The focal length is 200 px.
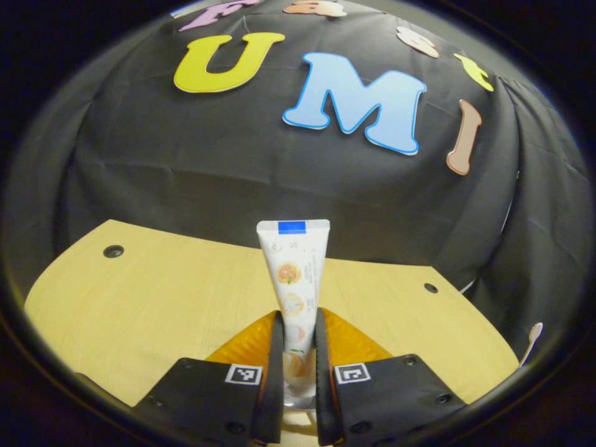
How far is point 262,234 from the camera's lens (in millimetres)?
87

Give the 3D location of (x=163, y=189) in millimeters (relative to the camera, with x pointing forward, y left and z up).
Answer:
(456, 374, 111)

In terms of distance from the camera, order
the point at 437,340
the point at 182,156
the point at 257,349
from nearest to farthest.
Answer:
the point at 257,349
the point at 437,340
the point at 182,156

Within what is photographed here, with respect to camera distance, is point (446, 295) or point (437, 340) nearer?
point (437, 340)

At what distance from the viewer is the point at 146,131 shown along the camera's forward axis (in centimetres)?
39.0

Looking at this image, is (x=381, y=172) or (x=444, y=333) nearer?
(x=444, y=333)

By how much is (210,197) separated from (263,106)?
307 mm

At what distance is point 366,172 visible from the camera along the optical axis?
0.51 meters

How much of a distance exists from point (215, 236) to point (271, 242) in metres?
0.48

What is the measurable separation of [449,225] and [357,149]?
1.606 feet

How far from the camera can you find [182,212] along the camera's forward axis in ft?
1.59

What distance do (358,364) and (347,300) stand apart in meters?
0.38

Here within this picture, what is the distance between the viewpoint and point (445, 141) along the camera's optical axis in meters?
0.48

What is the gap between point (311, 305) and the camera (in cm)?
10.2

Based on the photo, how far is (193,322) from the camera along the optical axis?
24.8 centimetres

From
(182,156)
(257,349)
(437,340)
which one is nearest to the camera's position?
(257,349)

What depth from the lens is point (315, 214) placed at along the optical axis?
0.53 meters

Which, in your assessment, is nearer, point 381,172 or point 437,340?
point 437,340

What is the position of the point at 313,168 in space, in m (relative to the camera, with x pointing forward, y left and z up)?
(0.495, -0.039, 0.161)

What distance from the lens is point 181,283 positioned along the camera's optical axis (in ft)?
1.06

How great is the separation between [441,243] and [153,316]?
2.919 feet

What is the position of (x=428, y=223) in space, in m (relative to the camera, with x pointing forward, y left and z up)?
(0.589, -0.454, 0.005)

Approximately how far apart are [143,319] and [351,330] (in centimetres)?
31.3
